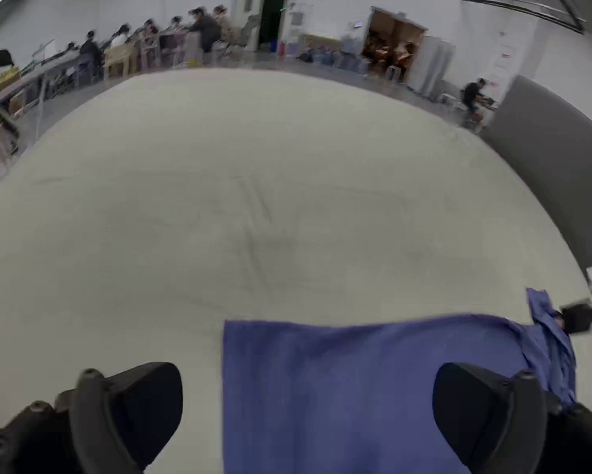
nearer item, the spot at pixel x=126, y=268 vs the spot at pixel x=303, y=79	the spot at pixel x=126, y=268
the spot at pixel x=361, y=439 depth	125 millimeters
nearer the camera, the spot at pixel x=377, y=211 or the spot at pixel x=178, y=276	the spot at pixel x=178, y=276
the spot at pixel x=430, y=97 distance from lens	4758 millimeters
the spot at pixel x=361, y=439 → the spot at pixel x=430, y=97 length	7080 millimeters
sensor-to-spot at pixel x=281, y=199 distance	288 millimeters
